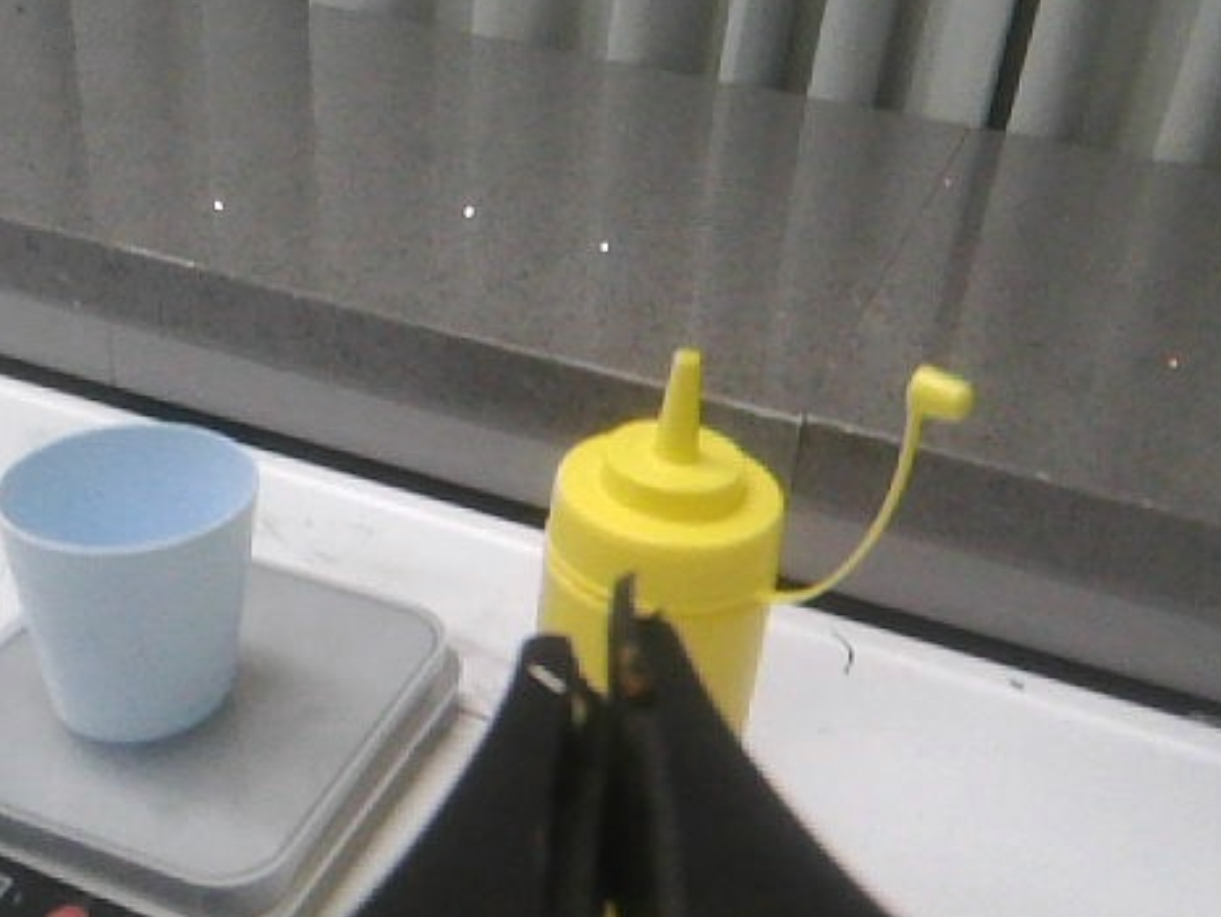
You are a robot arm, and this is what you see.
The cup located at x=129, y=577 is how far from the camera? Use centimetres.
About 36.5 cm
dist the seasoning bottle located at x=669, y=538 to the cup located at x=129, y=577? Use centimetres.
About 15.6 cm
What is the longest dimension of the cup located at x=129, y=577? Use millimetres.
About 99 mm
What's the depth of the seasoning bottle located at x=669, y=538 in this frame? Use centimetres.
About 32.1 cm
